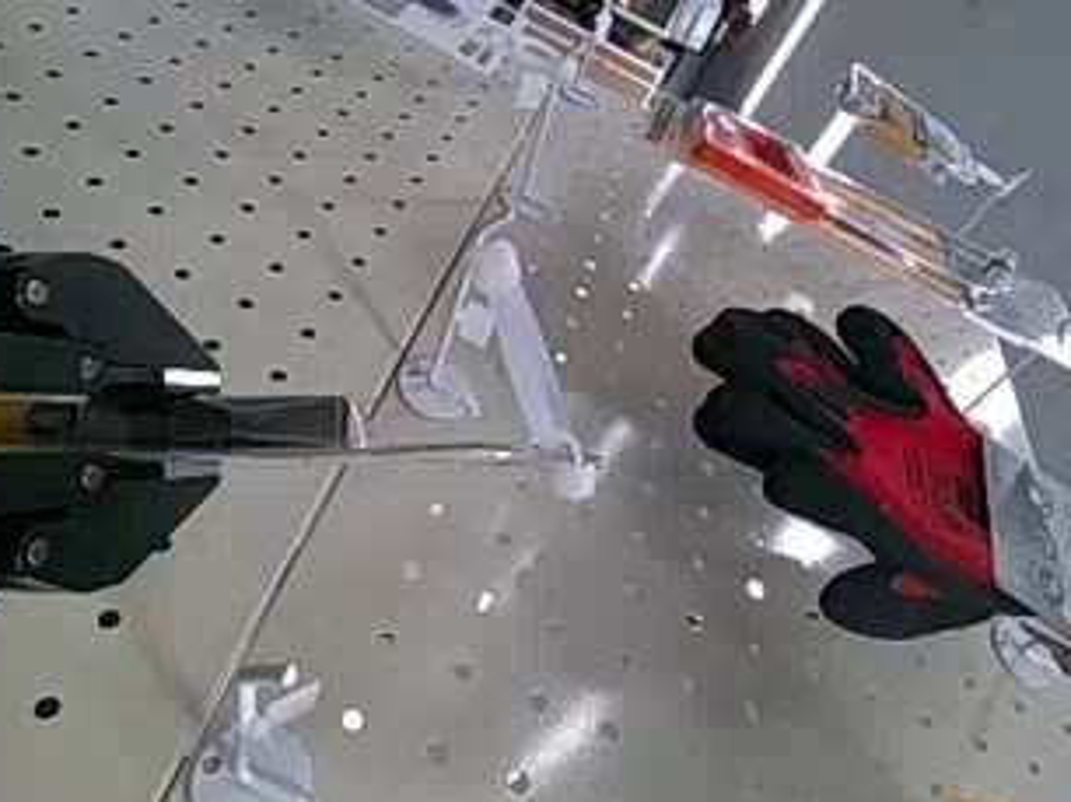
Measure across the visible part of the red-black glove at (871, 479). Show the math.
Physical span ≈ 14.6 cm
Endpoints: (754, 312), (972, 621)
Span in pixels = √((972 − 754)² + (621 − 312)²) = 378 px
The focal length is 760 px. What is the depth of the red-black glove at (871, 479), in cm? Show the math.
Distance = focal length × physical span / span in pixels = 760 × 14.6 / 378 = 29.4 cm
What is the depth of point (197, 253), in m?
0.332
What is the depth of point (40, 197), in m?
0.317
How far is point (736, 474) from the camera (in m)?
0.380
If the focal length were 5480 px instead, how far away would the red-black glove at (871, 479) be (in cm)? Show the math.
Distance = focal length × physical span / span in pixels = 5480 × 14.6 / 378 = 211.7 cm
